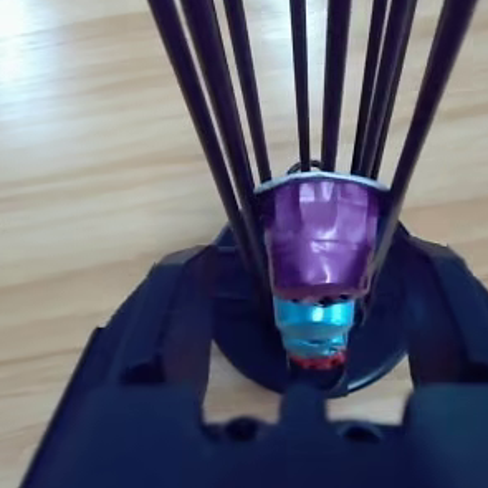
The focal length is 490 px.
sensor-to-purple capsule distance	0.107 meters
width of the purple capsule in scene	0.025 meters
